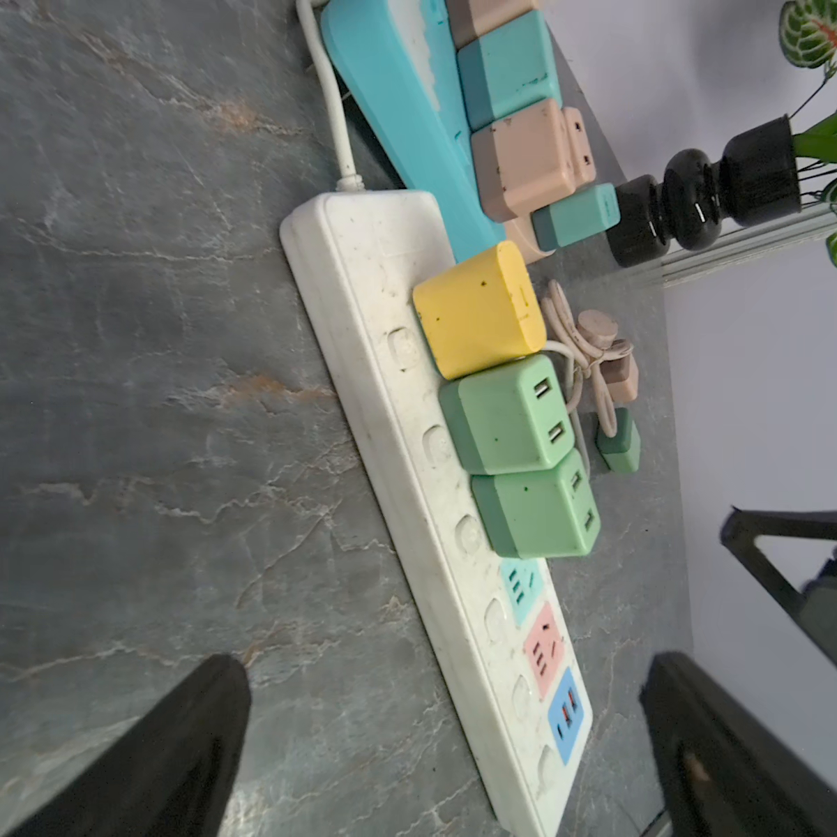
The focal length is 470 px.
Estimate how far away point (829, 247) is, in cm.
46.9
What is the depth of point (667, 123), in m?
0.61
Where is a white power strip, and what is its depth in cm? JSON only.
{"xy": [365, 245], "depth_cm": 18.5}
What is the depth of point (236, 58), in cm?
18.4
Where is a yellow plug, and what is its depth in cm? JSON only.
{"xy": [481, 318], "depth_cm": 18.5}
